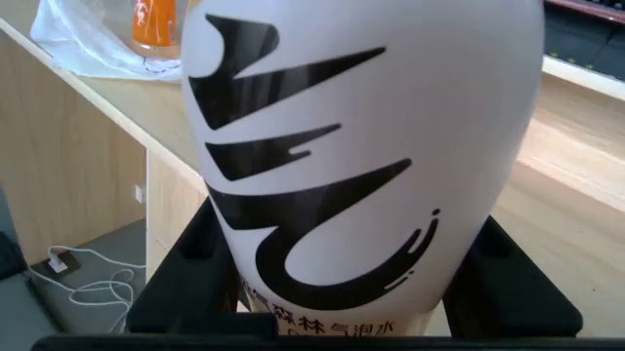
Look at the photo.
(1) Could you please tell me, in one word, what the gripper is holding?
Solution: Bottle
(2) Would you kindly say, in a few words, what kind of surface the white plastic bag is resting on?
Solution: A light wooden desk
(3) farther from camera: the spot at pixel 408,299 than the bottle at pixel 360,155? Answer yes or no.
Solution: Yes
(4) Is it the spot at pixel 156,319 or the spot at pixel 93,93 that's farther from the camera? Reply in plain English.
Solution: Measured from the camera, the farther of the spot at pixel 156,319 and the spot at pixel 93,93 is the spot at pixel 93,93.
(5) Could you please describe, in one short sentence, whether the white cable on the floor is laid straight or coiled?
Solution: The white cable is loosely coiled on the floor.
